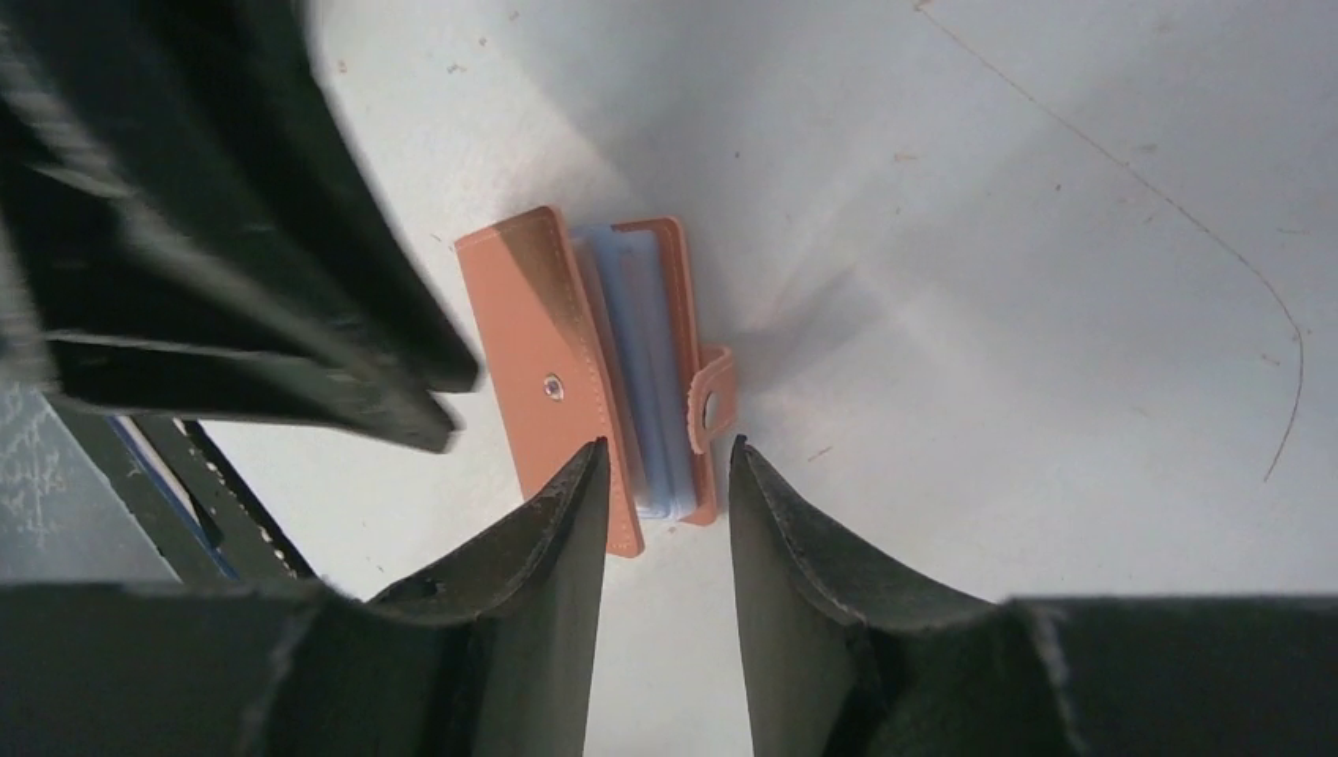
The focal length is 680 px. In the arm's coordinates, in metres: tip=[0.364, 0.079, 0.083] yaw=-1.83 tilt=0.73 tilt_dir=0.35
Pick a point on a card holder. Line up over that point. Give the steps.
Card holder: at (545, 314)
Where the gripper would land: (776, 369)
Error right in the image ≈ -0.060 m
Error up in the image ≈ 0.017 m
Image right, in the arm's axes = (cos(yaw), sin(yaw)) = (cos(-1.83), sin(-1.83)) = (-0.256, -0.967)
Image up, in the arm's axes = (-sin(yaw), cos(yaw)) = (0.967, -0.256)
Move = error right * image right + error up * image up = -0.060 * (-0.256, -0.967) + 0.017 * (0.967, -0.256) = (0.032, 0.054) m
Target = tip + move = (0.364, 0.079) + (0.032, 0.054) = (0.396, 0.133) m
Length of the move = sqrt(0.032^2 + 0.054^2) = 0.063 m
Lined up already (within 0.02 m)? 0.063 >= 0.02, so no
